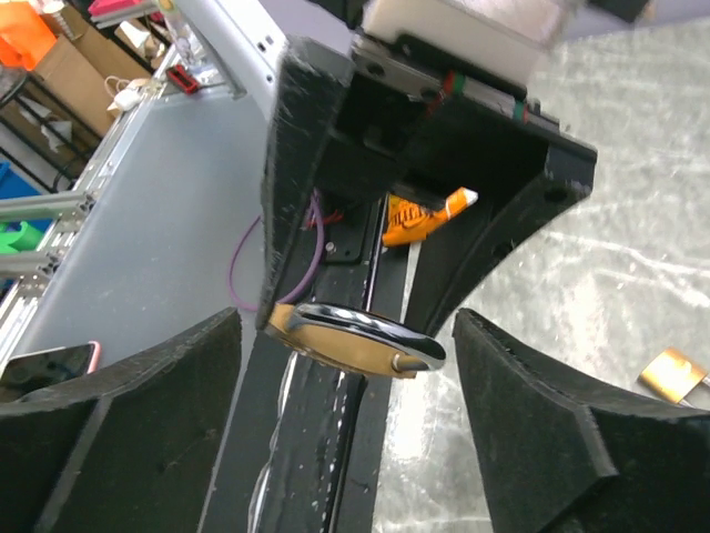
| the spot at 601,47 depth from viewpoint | 56.7 cm. |
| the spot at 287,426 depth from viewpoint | 41.8 cm. |
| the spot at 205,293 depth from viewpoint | 54.3 cm. |
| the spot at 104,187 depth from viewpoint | 74.4 cm. |
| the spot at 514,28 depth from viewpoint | 11.9 cm. |
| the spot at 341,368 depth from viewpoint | 18.7 cm. |
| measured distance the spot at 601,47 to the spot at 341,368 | 59.8 cm. |
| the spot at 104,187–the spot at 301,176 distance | 72.7 cm. |
